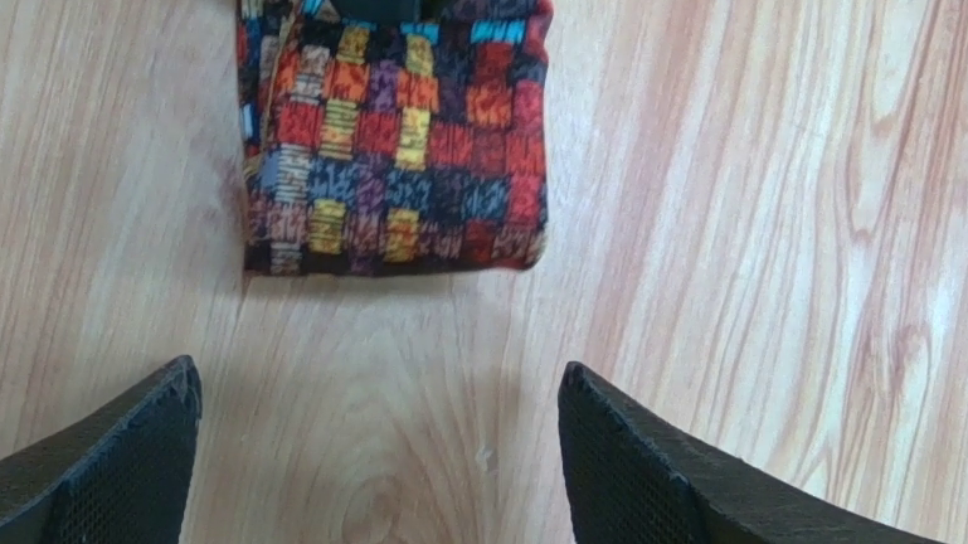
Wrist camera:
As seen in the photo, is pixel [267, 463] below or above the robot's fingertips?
below

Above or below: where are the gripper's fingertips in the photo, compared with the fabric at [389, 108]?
below

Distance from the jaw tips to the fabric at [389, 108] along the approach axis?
0.021 m

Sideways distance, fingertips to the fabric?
right: 0.002 m

